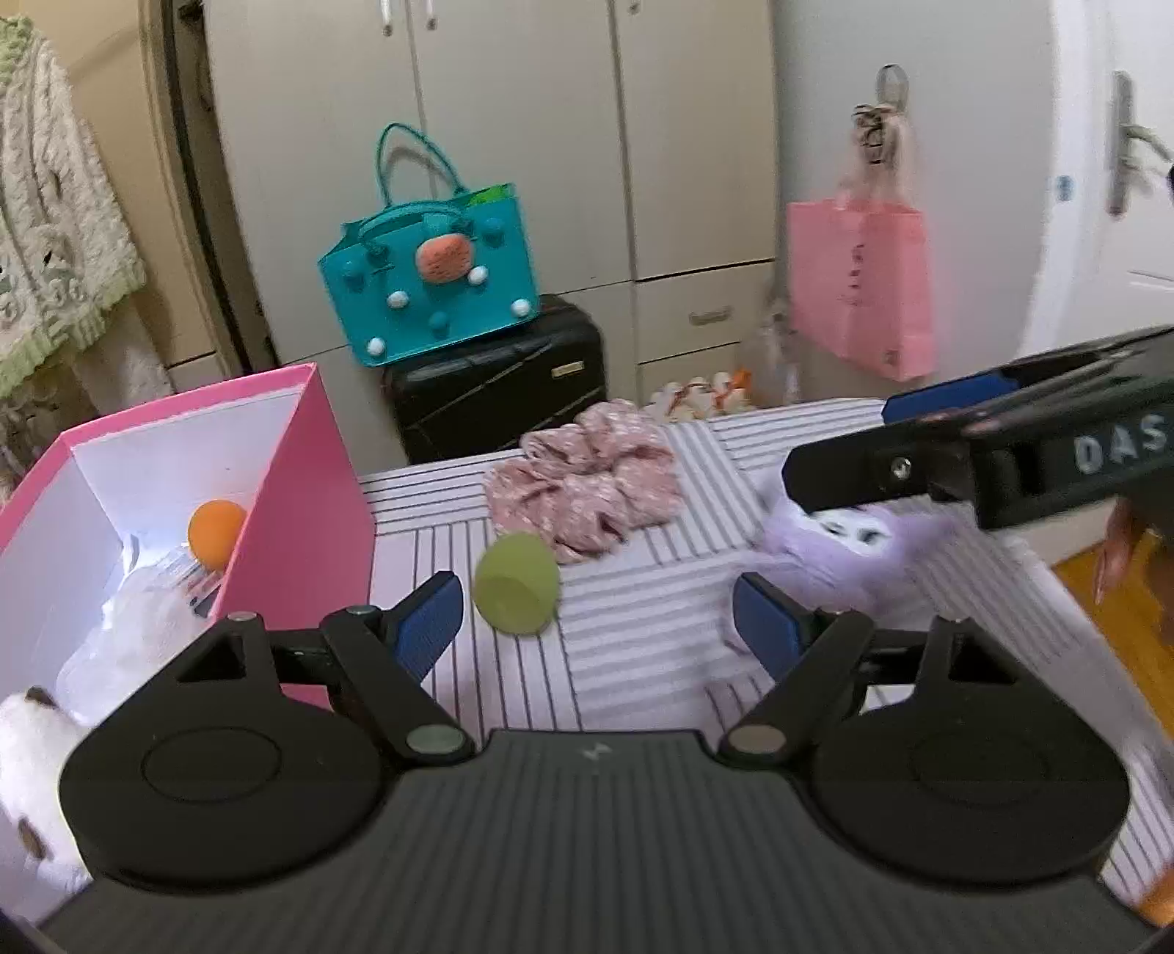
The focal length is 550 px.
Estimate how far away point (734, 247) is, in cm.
107.0
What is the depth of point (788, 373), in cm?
109.3
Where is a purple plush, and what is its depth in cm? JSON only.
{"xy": [859, 544], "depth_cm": 22.5}
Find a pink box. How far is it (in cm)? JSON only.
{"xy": [309, 470], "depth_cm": 21.4}
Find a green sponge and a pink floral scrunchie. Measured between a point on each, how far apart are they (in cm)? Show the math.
Green sponge: pixel (518, 584), depth ≈ 23.0 cm
Pink floral scrunchie: pixel (588, 489), depth ≈ 26.5 cm
Offset in the image plane ≈ 4.9 cm
Depth offset = 26.5 - 23.0 = 3.5 cm
Straight-line distance = √(offset in the image plane² + depth offset²) = √(4.9² + 3.5²) = 6.0 cm
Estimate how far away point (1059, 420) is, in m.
0.08
